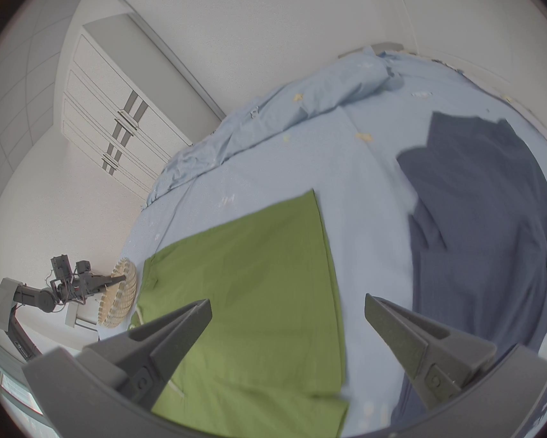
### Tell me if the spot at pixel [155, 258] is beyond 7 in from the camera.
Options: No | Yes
Yes

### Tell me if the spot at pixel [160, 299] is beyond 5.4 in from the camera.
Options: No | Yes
Yes

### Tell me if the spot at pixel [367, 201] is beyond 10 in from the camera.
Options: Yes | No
No

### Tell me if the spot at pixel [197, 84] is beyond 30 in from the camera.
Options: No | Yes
Yes

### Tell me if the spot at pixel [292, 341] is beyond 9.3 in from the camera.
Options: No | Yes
No

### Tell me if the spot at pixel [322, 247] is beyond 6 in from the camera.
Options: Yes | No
Yes

